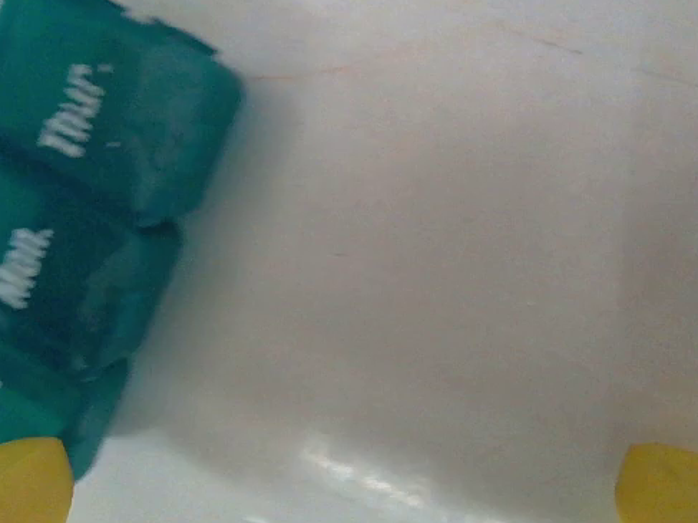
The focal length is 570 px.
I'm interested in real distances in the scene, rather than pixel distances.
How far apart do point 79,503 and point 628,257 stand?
121mm

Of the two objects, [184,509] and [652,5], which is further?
[184,509]

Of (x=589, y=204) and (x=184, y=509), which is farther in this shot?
(x=184, y=509)

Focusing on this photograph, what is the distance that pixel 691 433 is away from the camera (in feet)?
0.31

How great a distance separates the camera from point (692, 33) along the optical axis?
89mm

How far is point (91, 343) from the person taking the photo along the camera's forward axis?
0.307ft

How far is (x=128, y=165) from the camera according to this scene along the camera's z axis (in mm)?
86

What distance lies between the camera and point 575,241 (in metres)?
0.10

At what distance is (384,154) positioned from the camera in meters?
0.10

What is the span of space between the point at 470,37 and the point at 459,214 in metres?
0.03

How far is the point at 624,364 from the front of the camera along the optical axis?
9.6cm

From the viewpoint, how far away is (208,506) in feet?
0.38

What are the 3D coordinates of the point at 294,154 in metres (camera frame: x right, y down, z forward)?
(-0.010, -0.020, 0.103)

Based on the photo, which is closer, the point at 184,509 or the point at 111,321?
the point at 111,321

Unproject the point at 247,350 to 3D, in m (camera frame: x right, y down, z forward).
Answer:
(-0.020, 0.017, 0.109)

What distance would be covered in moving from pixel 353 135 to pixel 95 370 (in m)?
0.06

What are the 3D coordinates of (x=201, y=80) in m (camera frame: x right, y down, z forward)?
(-0.023, -0.028, 0.088)

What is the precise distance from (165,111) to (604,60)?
70 mm

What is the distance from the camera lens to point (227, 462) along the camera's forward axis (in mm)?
112

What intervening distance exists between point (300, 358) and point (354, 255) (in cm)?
2.3

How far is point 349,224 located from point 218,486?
0.06 meters
